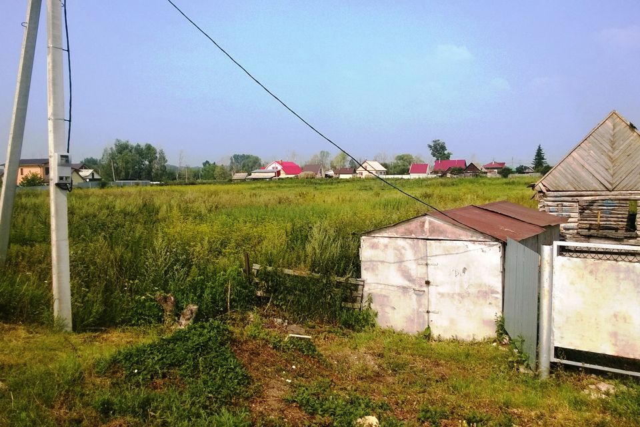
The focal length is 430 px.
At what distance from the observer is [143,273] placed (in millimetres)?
7957

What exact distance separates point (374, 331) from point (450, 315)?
4.45 feet

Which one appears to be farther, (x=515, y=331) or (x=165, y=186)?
(x=165, y=186)

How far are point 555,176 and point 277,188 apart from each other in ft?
87.9

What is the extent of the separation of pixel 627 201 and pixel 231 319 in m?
16.6

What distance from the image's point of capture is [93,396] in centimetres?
405

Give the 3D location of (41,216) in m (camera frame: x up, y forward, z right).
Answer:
(-0.08, 11.31, -7.33)

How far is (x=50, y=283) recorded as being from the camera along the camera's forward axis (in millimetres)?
7113

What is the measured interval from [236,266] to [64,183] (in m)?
3.36

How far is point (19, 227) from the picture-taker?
10.3 metres

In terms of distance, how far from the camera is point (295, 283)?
26.7ft

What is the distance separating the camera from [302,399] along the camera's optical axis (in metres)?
4.38

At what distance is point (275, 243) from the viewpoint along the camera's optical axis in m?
9.76

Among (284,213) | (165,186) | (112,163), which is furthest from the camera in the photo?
(112,163)

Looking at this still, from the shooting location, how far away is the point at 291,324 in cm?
788

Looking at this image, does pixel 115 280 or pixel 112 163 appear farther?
pixel 112 163

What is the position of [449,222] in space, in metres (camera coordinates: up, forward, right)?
(-0.15, 7.30, 2.19)

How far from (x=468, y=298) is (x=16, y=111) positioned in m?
8.01

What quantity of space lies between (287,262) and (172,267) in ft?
7.48

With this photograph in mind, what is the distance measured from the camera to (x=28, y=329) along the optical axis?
566cm

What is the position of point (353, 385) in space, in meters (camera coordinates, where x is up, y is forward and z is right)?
(-2.04, 5.09, 0.40)

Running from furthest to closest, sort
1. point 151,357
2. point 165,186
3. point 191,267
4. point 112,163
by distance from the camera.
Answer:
point 112,163 > point 165,186 > point 191,267 > point 151,357

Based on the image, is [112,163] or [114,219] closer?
[114,219]
